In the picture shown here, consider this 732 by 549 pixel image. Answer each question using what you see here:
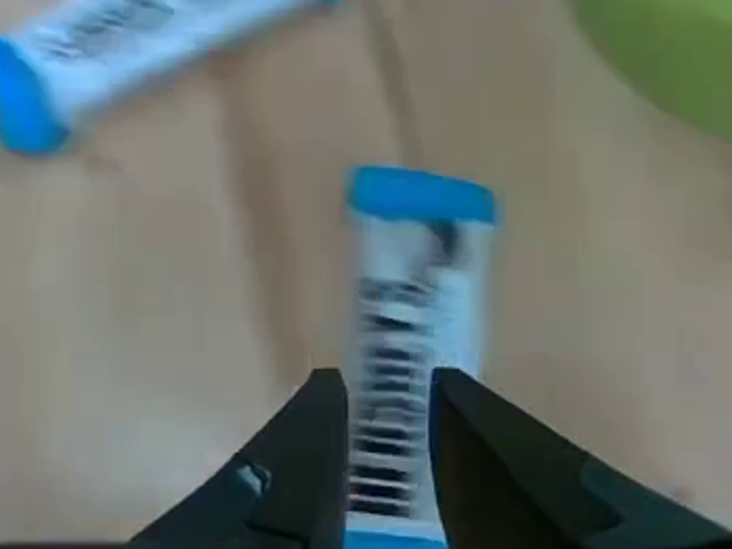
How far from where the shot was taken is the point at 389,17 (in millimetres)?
187

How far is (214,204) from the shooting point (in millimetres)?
167

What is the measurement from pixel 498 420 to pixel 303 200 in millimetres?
96

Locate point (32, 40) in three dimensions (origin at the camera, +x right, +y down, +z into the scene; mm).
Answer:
(-83, -58, 167)

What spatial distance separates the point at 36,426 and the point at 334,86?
0.110 metres

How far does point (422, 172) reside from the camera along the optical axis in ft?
0.563

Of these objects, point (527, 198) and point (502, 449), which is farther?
point (527, 198)

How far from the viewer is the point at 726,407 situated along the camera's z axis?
6.40 inches

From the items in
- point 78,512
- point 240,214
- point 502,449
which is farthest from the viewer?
point 240,214

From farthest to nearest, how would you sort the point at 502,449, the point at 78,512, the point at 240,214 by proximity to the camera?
the point at 240,214, the point at 78,512, the point at 502,449

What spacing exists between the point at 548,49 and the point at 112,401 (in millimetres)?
144

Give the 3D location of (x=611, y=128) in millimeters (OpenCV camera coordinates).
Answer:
(64, -38, 183)

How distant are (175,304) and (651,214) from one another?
0.120m

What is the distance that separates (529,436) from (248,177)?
110 millimetres

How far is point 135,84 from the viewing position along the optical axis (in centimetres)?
16.7

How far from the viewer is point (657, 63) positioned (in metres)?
0.173

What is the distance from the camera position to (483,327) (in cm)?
16.3

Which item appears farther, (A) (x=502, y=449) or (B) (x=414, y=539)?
(B) (x=414, y=539)

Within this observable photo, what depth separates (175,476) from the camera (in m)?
0.147

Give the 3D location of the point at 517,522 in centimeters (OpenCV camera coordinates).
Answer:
(1.6, 2.6, 7.2)

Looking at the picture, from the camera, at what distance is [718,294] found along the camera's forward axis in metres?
0.171

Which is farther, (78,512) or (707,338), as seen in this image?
(707,338)
